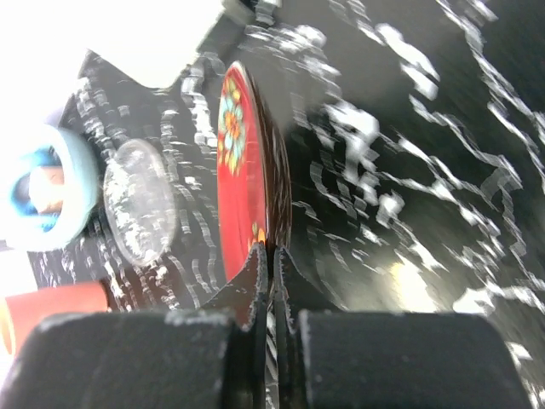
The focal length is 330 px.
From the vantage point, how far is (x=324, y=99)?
0.247 meters

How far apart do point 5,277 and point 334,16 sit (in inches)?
37.44

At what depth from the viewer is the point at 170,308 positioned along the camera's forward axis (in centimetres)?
41.6

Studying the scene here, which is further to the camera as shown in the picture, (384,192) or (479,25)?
(384,192)

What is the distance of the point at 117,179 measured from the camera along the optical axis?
18.44 inches

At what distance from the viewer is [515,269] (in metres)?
0.183

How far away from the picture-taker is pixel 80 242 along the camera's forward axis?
583 mm

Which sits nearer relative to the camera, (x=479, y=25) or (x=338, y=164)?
(x=479, y=25)

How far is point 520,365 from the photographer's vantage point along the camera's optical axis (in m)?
0.186

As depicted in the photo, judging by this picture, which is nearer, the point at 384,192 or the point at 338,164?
the point at 384,192

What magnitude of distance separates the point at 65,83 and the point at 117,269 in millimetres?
303

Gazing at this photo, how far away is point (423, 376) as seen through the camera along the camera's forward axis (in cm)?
3.0

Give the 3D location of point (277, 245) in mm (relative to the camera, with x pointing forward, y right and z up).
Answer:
(144, 1, -16)

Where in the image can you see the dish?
(243,170)

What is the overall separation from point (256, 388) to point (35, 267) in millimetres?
925

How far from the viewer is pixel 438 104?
7.79 inches

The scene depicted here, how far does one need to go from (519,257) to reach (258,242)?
146mm

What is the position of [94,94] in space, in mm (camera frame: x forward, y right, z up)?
(488, -268, 168)
